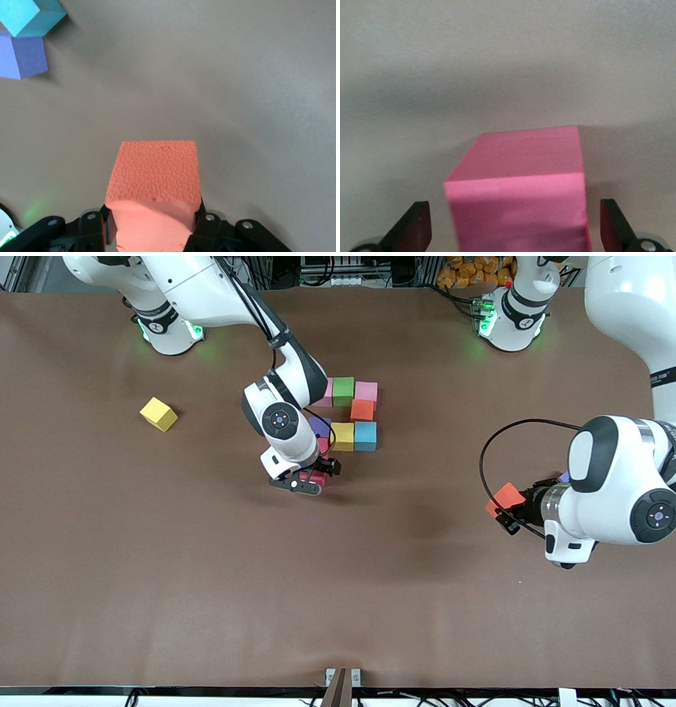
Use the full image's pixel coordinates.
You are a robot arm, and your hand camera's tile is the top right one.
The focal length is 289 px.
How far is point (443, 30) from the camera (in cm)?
16.8
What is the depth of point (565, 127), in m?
0.174
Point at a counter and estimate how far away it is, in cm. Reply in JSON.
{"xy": [534, 31], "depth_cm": 16.4}
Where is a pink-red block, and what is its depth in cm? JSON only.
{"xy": [519, 207], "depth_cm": 12.1}
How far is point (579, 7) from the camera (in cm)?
15.9
